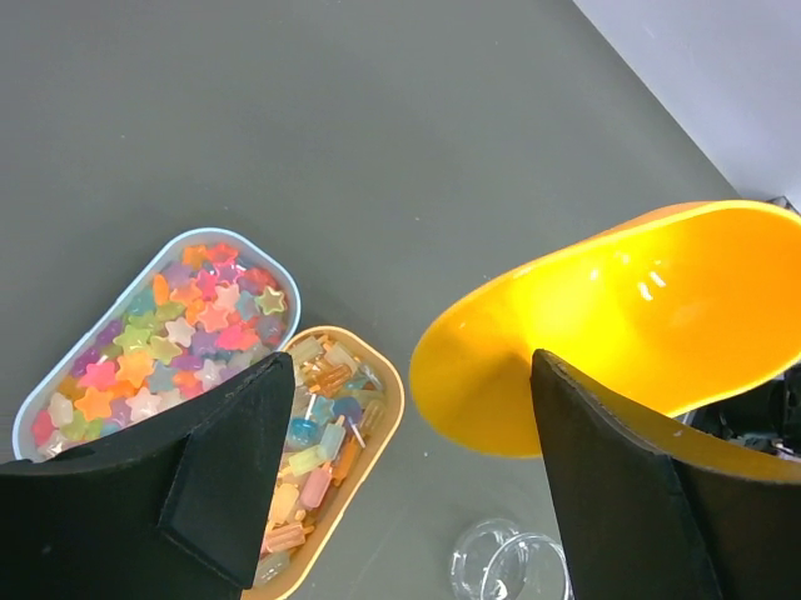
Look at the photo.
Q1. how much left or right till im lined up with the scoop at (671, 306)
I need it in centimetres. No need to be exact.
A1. Approximately 8 centimetres right.

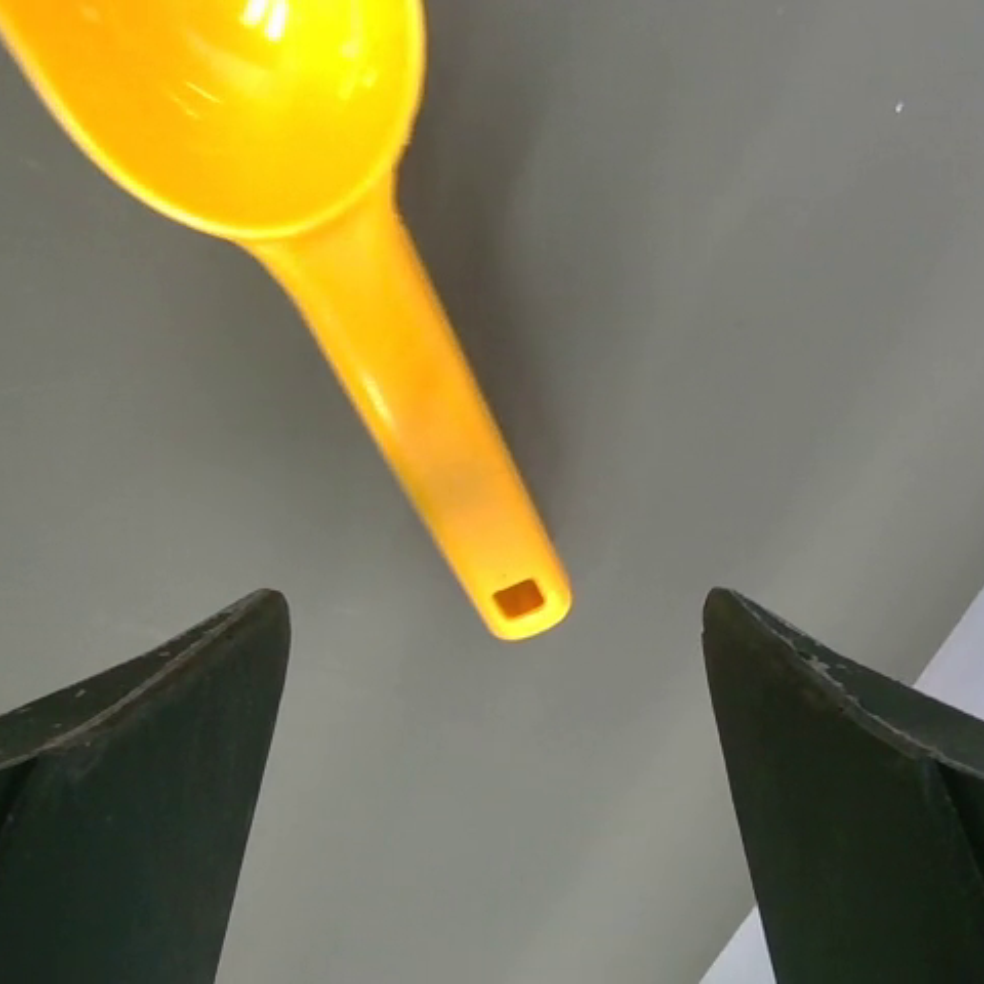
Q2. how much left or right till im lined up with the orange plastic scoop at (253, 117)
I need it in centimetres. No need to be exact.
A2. Approximately 4 centimetres left.

